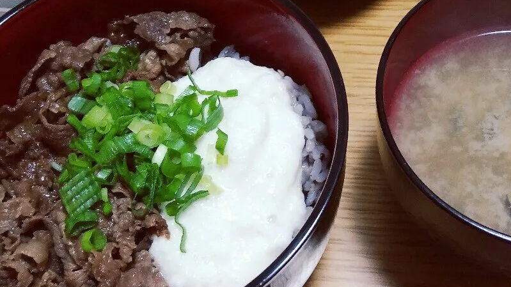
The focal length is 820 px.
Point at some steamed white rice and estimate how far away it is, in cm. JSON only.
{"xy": [309, 186], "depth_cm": 33.5}
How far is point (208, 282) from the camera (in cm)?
30.6
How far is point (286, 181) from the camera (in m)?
0.323
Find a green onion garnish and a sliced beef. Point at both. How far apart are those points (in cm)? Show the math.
Green onion garnish: pixel (134, 145), depth ≈ 32.3 cm
Sliced beef: pixel (166, 37), depth ≈ 34.7 cm
Offset in the image plane ≈ 4.5 cm
Depth offset = 34.7 − 32.3 = 2.4 cm
Distance = √(offset in the image plane² + depth offset²) = √(4.5² + 2.4²) = 5.1 cm
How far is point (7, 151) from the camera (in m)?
0.333
